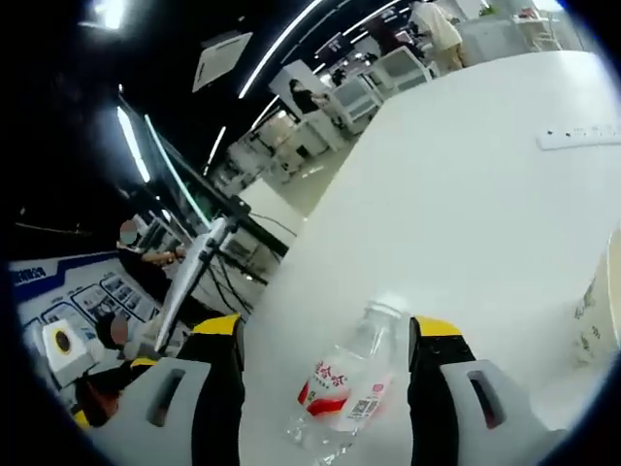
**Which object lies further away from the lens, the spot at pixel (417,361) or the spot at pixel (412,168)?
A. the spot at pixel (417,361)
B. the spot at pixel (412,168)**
B

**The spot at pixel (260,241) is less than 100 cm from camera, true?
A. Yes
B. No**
A

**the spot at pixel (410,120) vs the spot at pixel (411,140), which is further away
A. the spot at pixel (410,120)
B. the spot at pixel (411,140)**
A

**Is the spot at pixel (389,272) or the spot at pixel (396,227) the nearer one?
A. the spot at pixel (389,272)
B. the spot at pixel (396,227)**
A

